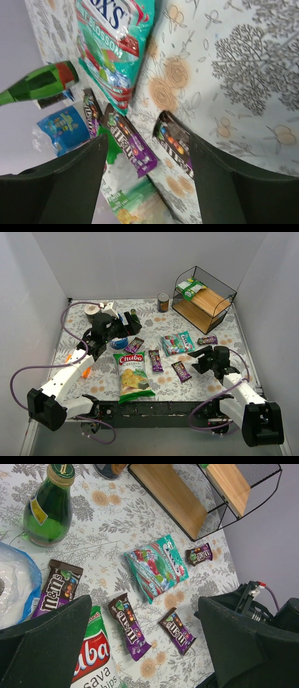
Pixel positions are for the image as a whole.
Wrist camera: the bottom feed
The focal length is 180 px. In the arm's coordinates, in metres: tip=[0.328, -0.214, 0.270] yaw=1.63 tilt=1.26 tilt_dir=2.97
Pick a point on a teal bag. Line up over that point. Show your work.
Teal bag: pixel (156, 566)
Spot straight below the gripper: (67, 620)
Gap right in the image ≈ 0.184 m
Gap up in the image ≈ 0.135 m
Image right, in the arm's axes = (cos(yaw), sin(yaw)) = (cos(1.63), sin(1.63)) = (-0.059, 0.998)
Image up, in the arm's axes = (-sin(yaw), cos(yaw)) = (-0.998, -0.059)
Move = gap right · image right + gap up · image up = 0.184 · (-0.059, 0.998) + 0.135 · (-0.998, -0.059) = (-0.146, 0.176) m
Target = tip + move = (0.328, -0.214) + (-0.146, 0.176) = (0.182, -0.038) m
Length of the move = √((-0.146)² + 0.176²) = 0.229 m
Lined up before the move (within 0.02 m)? 0.229 ≥ 0.02, so no
